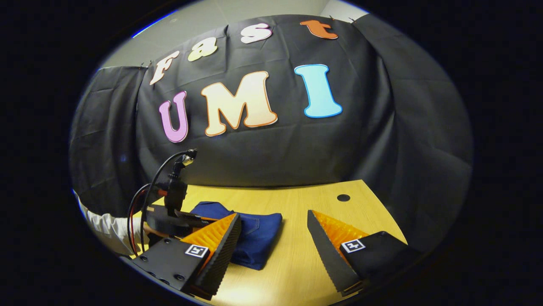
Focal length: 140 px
### What's the front-to-back distance from the spot at pixel x=293, y=247 to the table near x=305, y=195, relative to the camera?
0.27 m

### Estimate the distance between the camera and the spot at pixel x=298, y=214.
0.46 m

### In three-dimensional space, how far apart are the jeans near x=254, y=238 and the spot at pixel x=306, y=85?
0.68 m

### Does the camera see the spot at pixel x=306, y=85 from a shorter distance than the jeans near x=254, y=238?
no

### How far is the spot at pixel x=219, y=139 away from the table near x=305, y=195?
0.51 m

### From this vantage point, how far off is the spot at pixel x=244, y=237?
0.33 m

